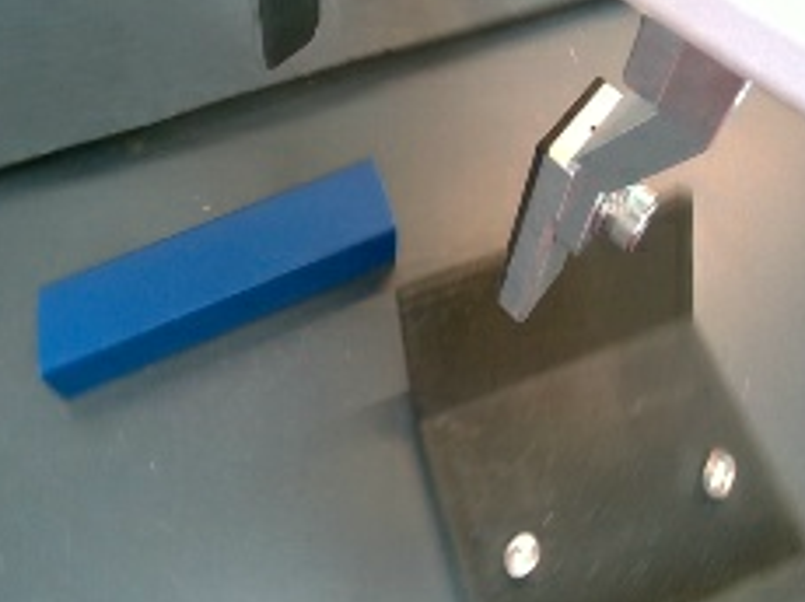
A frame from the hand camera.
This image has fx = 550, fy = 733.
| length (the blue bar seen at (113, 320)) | 14.6 centimetres. |
